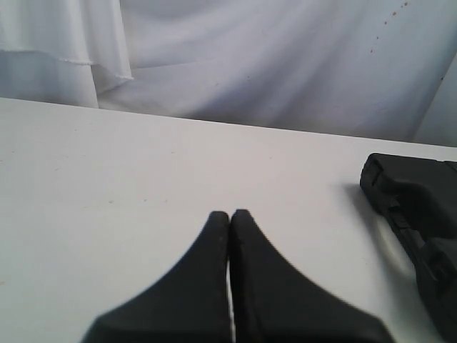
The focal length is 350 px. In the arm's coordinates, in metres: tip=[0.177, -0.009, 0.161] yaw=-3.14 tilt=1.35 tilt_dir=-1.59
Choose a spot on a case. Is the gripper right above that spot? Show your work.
Case: pixel (418, 215)
Going straight down, the gripper lands: below the image
Offset right in the image ≈ 0.245 m
Offset up in the image ≈ 0.237 m
Image right, in the arm's axes = (cos(yaw), sin(yaw)) = (cos(-3.14), sin(-3.14)) = (-1.000, -0.002)
Image up, in the arm's axes = (-sin(yaw), cos(yaw)) = (0.002, -1.000)
Move = offset right × image right + offset up × image up = 0.245 × (-1.000, -0.002) + 0.237 × (0.002, -1.000) = (-0.245, -0.237) m
Goal = tip + move = (0.177, -0.009) + (-0.245, -0.237) = (-0.068, -0.246) m
Distance to move = √((-0.245)² + (-0.237)²) = 0.341 m
Lined up (within 0.02 m)? 0.341 ≥ 0.02, so no
